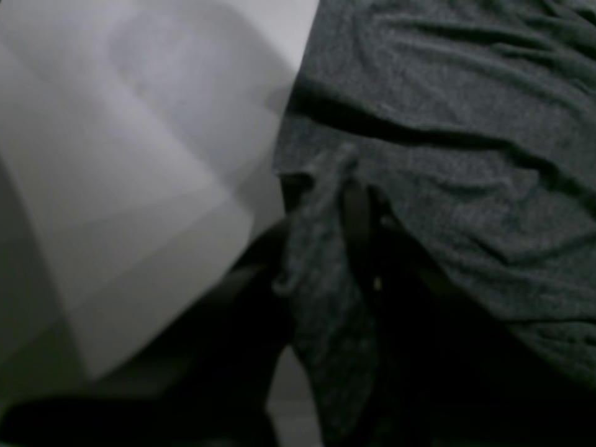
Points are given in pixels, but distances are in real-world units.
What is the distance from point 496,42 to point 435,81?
0.250 ft

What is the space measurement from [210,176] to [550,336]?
27.7 cm

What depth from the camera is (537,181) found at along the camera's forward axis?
260 millimetres

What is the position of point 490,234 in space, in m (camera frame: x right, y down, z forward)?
(0.150, 0.008, 0.246)

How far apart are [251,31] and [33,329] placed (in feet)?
0.817

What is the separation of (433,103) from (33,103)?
288 mm

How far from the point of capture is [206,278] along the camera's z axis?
9.01 inches

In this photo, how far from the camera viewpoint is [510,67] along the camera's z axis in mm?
279

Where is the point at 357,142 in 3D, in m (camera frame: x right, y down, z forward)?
(0.046, -0.062, 0.257)

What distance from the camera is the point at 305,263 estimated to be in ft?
0.290

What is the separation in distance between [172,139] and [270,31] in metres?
0.115

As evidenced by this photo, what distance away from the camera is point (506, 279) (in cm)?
23.9

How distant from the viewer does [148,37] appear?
261mm

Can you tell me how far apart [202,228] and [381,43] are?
206 mm

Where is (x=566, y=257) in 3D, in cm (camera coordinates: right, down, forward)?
(21.8, 2.8, 24.9)

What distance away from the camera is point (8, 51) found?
0.252 meters

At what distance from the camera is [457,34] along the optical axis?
0.281 metres

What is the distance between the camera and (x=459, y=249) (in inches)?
9.56
